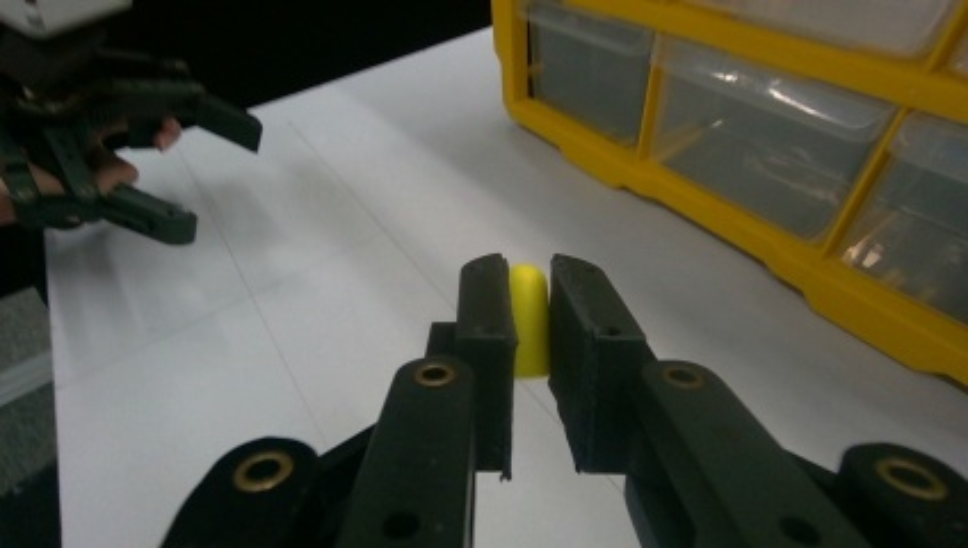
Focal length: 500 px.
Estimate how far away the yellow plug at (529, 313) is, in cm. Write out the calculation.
Real size ~ 2.3 cm
Edge pixels: (527, 265), (533, 377)
Apparent size = sqrt((533 - 527)**2 + (377 - 265)**2) = 112 px
Distance from the camera = focal length * real size / apparent size = 500 * 2.3 / 112 = 10.3 cm
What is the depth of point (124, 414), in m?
0.247
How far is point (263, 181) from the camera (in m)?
0.384
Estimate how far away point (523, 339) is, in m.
0.099
